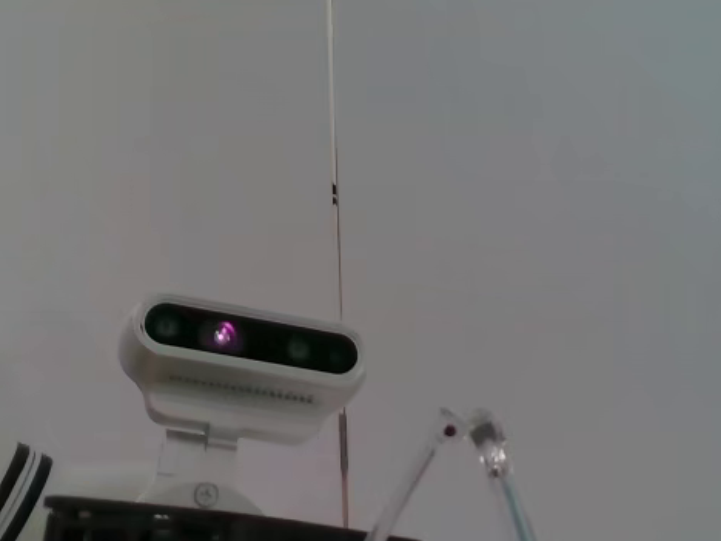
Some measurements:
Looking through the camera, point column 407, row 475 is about 28 inches away.
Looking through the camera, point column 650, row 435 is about 29 inches away.
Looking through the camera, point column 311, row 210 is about 27 inches away.
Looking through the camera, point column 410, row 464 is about 28 inches away.
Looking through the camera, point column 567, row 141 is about 28 inches away.
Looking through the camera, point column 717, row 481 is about 29 inches away.
